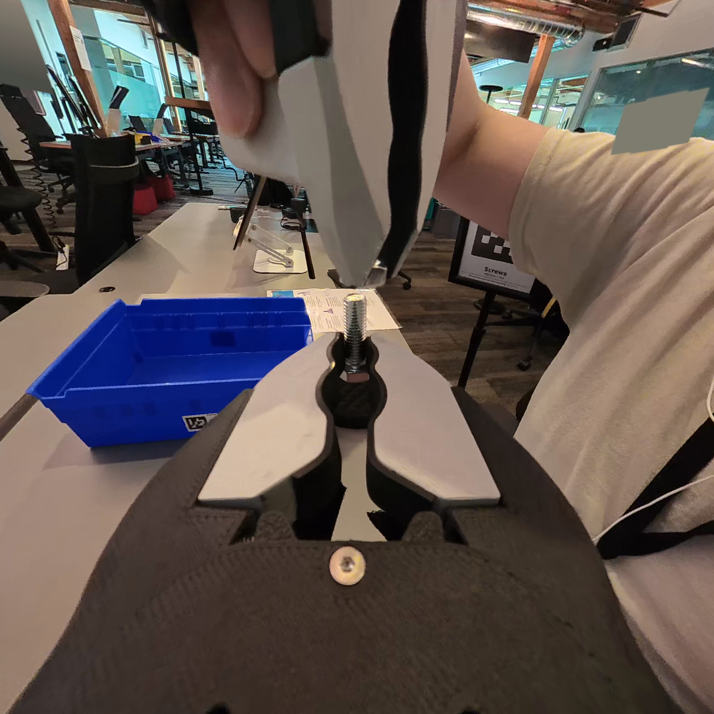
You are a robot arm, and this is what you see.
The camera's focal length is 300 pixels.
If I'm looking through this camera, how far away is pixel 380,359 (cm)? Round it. The camera is 11 cm from pixel 380,359.
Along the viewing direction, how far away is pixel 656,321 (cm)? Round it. Maybe 25 cm.
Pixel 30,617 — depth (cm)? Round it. 24 cm or so.
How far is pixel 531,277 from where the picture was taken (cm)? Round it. 78 cm or so.
